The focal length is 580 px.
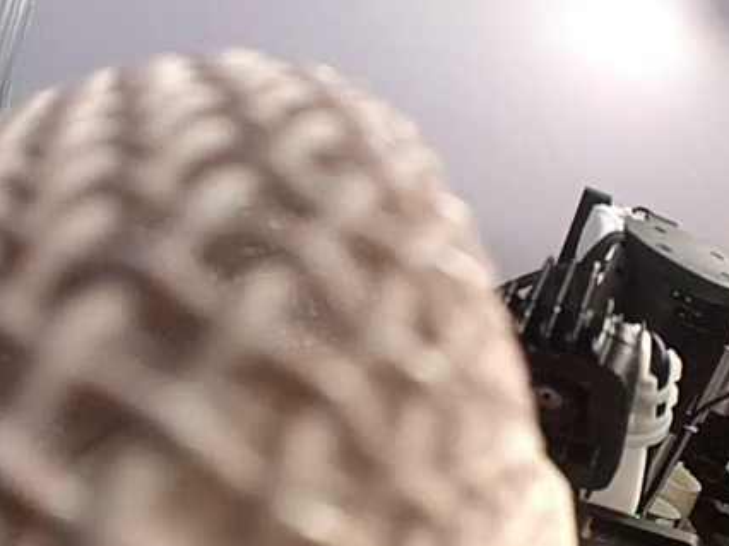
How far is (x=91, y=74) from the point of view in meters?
0.68

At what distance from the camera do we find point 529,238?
2.157 ft

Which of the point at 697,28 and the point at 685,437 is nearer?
the point at 697,28

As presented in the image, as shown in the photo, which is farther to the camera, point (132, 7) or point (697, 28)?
point (132, 7)

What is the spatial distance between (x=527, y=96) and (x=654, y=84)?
160 millimetres

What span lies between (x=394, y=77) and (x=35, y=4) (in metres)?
0.52

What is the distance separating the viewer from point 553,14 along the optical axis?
61.1 centimetres

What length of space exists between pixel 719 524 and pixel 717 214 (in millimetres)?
682

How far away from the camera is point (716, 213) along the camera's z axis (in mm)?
626

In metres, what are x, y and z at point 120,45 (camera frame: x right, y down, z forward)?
(-0.312, -0.304, 0.670)

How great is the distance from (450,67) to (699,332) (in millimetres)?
527

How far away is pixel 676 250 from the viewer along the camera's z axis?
185 mm

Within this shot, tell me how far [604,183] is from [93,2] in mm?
692

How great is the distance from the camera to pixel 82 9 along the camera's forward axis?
66.6 cm

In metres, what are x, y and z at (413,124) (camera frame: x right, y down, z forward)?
(0.056, -0.172, 0.652)

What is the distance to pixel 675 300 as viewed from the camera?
174 mm

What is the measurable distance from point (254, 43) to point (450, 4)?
23.6 centimetres

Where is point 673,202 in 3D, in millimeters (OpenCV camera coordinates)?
(373, -93, 631)

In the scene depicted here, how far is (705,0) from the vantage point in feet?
1.91

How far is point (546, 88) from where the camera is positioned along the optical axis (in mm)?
628
